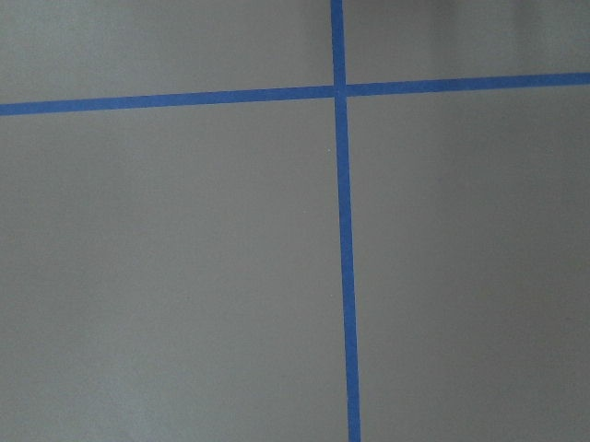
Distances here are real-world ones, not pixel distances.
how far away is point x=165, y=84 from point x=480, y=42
0.264 metres.
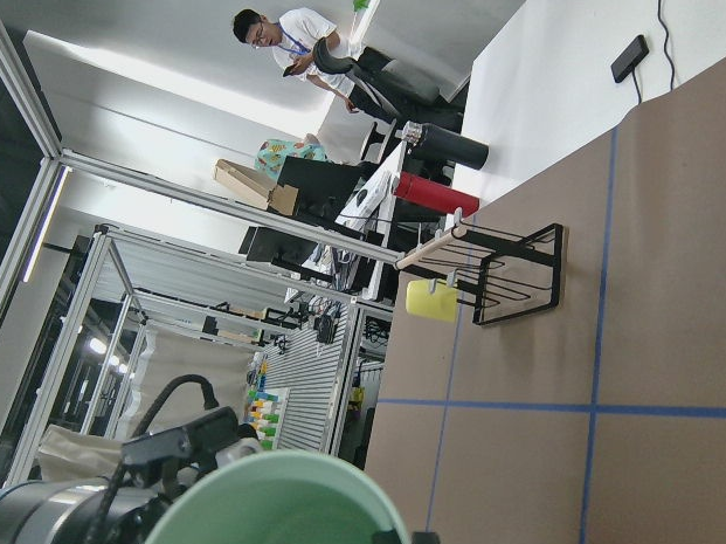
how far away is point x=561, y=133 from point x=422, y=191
0.365 metres.
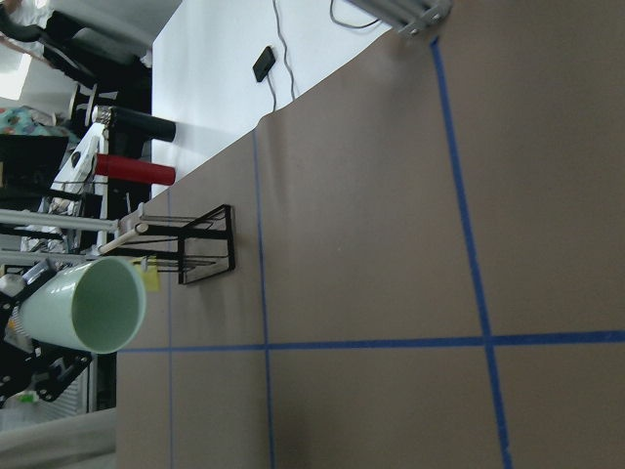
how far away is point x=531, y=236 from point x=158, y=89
1.429 metres.
